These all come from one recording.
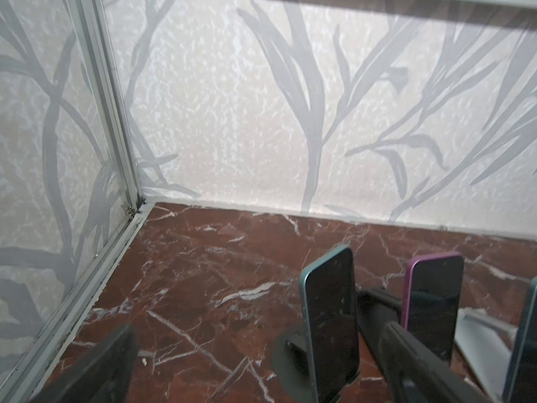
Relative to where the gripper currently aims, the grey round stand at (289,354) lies 4.1 centimetres right and 22.4 centimetres down.
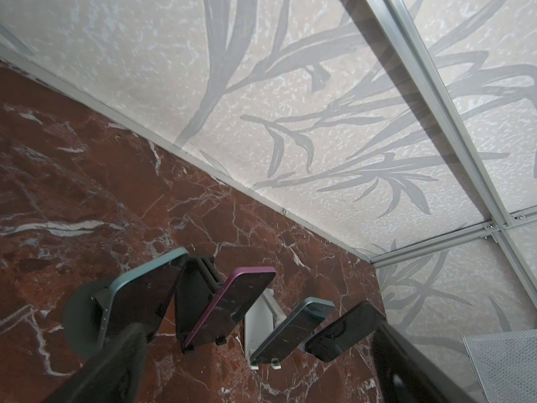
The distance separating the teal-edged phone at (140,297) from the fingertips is 16.0 centimetres.
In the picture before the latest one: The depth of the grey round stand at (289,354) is 31.8 centimetres.
